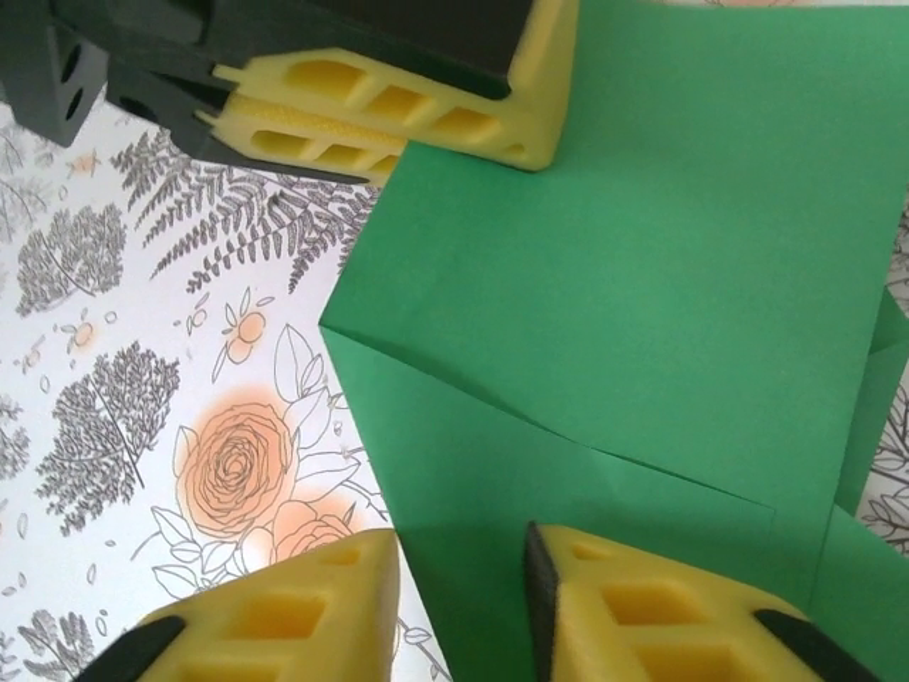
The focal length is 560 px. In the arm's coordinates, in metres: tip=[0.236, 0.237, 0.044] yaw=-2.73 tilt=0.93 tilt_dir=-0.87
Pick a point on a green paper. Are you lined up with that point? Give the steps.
Green paper: pixel (521, 472)
Where the gripper would land if lowered vertically: (484, 555)
Offset right in the picture ≈ 0.008 m
Offset up in the picture ≈ 0.015 m
Picture right, in the arm's axes = (cos(yaw), sin(yaw)) = (cos(-2.73), sin(-2.73)) = (-0.916, -0.400)
Picture up, in the arm's axes = (-sin(yaw), cos(yaw)) = (0.400, -0.916)
Move = offset right * picture right + offset up * picture up = 0.008 * (-0.916, -0.400) + 0.015 * (0.400, -0.916) = (-0.001, -0.017) m
New position = tip + move = (0.236, 0.237) + (-0.001, -0.017) = (0.235, 0.220) m
Distance to move = sqrt((-0.001)^2 + (-0.017)^2) = 0.017 m
Lined up (within 0.02 m)? 0.017 < 0.02, so yes
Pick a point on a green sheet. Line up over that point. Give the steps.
Green sheet: pixel (661, 299)
Where the gripper would land if lowered vertically: (484, 555)
Offset right in the picture ≈ 0.038 m
Offset up in the picture ≈ 0.045 m
Picture right, in the arm's axes = (cos(yaw), sin(yaw)) = (cos(-2.73), sin(-2.73)) = (-0.916, -0.400)
Picture up, in the arm's axes = (-sin(yaw), cos(yaw)) = (0.400, -0.916)
Move = offset right * picture right + offset up * picture up = 0.038 * (-0.916, -0.400) + 0.045 * (0.400, -0.916) = (-0.017, -0.056) m
New position = tip + move = (0.236, 0.237) + (-0.017, -0.056) = (0.219, 0.181) m
Distance to move = sqrt((-0.017)^2 + (-0.056)^2) = 0.059 m
Lined up before the move (within 0.02 m)? 0.059 >= 0.02, so no
